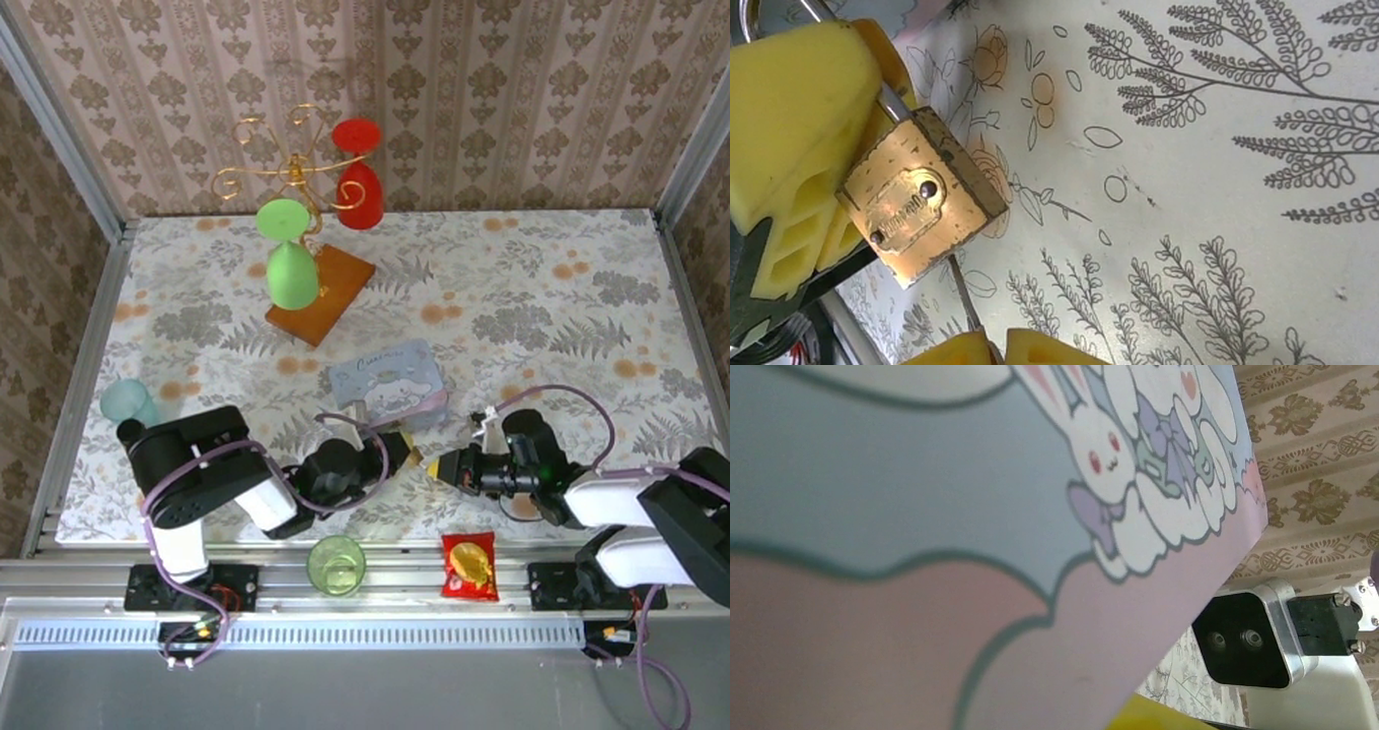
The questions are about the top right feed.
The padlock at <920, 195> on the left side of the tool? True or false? True
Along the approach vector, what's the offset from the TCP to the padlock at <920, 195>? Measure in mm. 18 mm from the fingertips.
